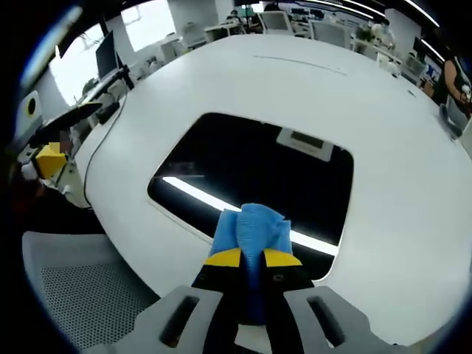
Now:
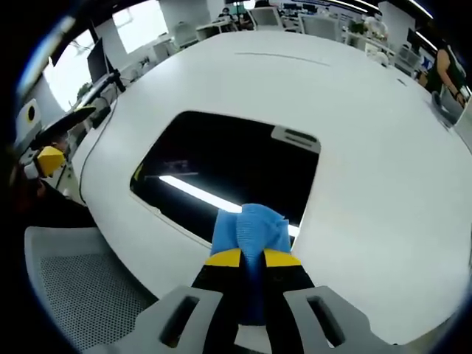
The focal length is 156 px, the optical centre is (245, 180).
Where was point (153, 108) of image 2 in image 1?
[166, 107]
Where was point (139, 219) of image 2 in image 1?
[154, 227]
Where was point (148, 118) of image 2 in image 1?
[161, 117]
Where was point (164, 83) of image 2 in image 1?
[176, 82]
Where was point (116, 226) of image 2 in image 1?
[126, 232]
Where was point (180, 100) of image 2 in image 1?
[196, 100]
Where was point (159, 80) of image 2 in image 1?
[170, 79]
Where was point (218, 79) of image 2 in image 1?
[236, 81]
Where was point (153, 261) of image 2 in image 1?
[173, 274]
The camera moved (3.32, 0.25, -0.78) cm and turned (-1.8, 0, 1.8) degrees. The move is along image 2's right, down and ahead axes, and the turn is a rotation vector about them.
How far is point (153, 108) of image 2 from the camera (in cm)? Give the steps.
Same point in image 1: (166, 107)
Lens distortion: too large to triangulate
Estimated depth ≈ 27.7 cm
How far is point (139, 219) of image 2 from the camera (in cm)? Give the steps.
Same point in image 1: (154, 227)
Lens distortion: too large to triangulate
Estimated depth ≈ 16.0 cm
